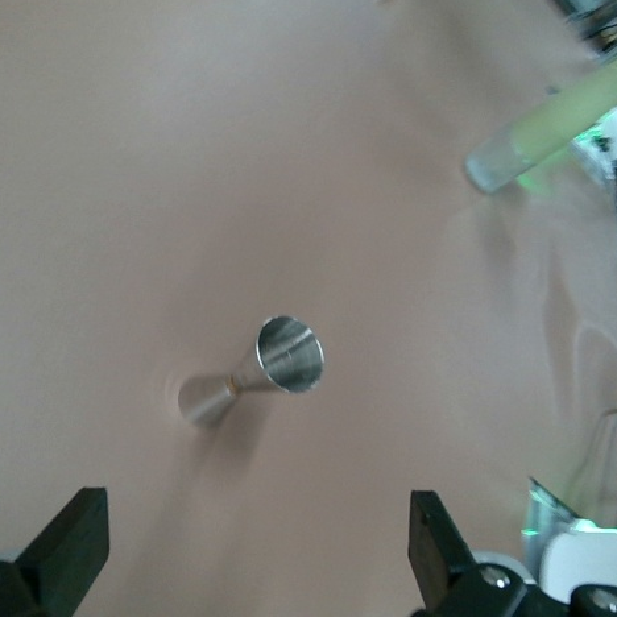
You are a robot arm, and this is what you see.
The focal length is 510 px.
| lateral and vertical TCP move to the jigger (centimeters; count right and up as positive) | (0.5, 1.7) |
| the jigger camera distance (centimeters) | 30.8 |
